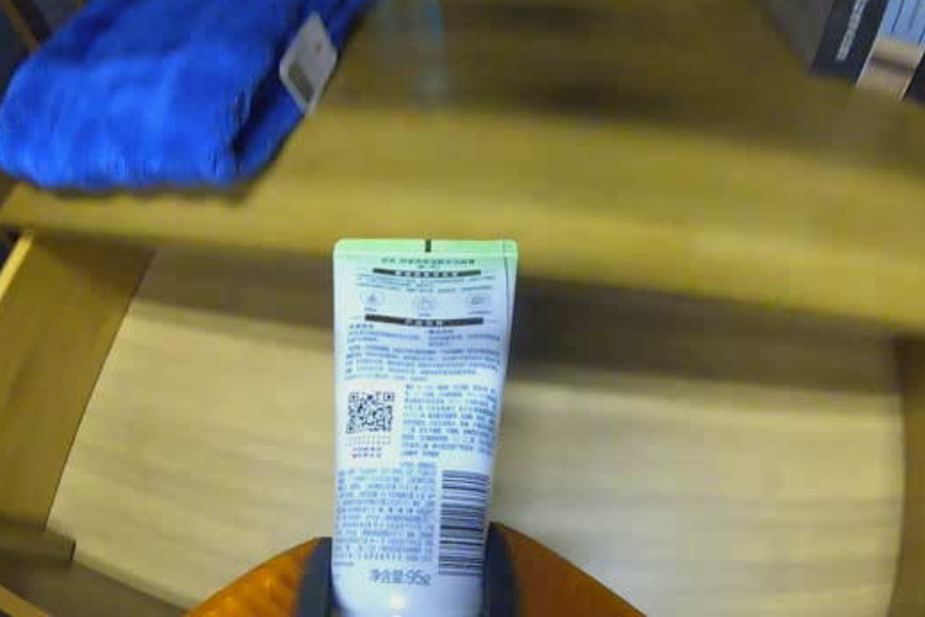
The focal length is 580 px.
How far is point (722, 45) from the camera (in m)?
0.259
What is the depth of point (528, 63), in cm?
26.6
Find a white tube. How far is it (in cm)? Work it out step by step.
Pixel: (426, 291)
Opposite edges: (337, 471), (490, 473)
Span in the image = √((490 − 337)² + (473 − 471)²) = 153 px
Physical span ≈ 3.4 cm
Distance = focal length × physical span ÷ span in the image = 580 × 3.4 ÷ 153 = 12.9 cm
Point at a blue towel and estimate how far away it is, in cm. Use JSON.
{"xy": [148, 104], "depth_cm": 20.8}
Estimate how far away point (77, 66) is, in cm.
24.0
